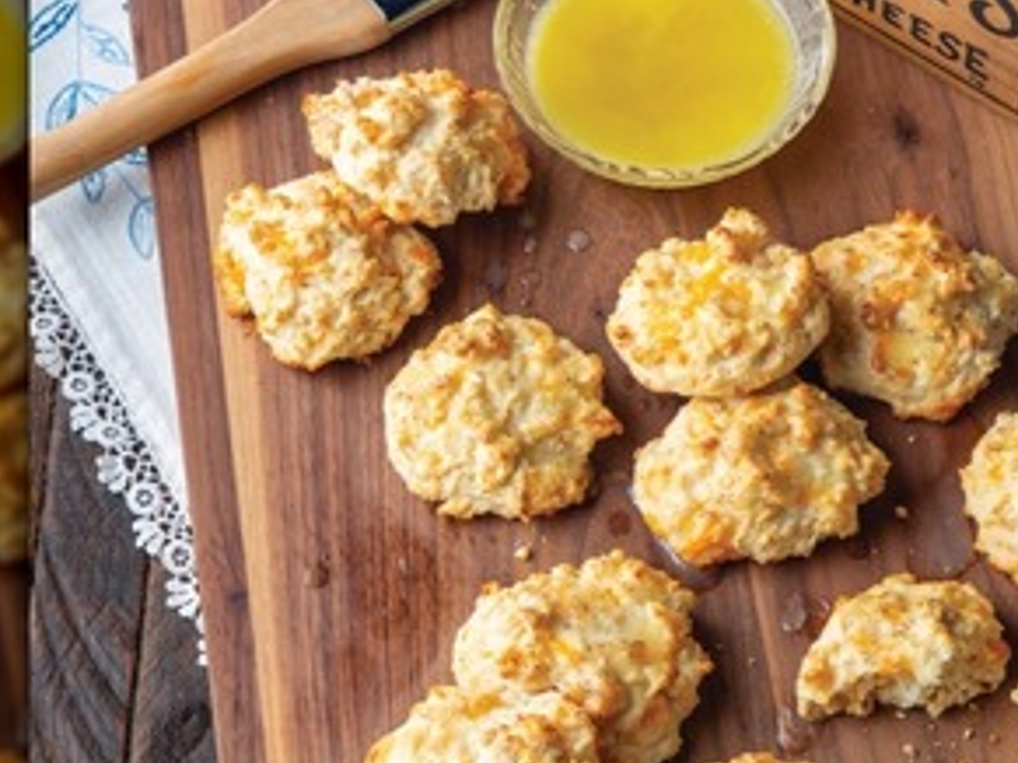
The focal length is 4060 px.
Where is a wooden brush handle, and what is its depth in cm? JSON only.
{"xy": [218, 71], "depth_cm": 123.4}
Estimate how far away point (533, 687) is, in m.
1.179
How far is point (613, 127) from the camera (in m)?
1.235
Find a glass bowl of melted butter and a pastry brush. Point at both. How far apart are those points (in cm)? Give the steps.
Glass bowl of melted butter: pixel (662, 43), depth ~ 123.8 cm
Pastry brush: pixel (316, 15), depth ~ 124.2 cm
Offset across the image ~ 10.6 cm
Depth offset = 124.2 - 123.8 = 0.4 cm
Distance = sqrt(offset across the image**2 + depth offset**2) = sqrt(10.6**2 + 0.4**2) = 10.6 cm
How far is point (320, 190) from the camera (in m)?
1.216
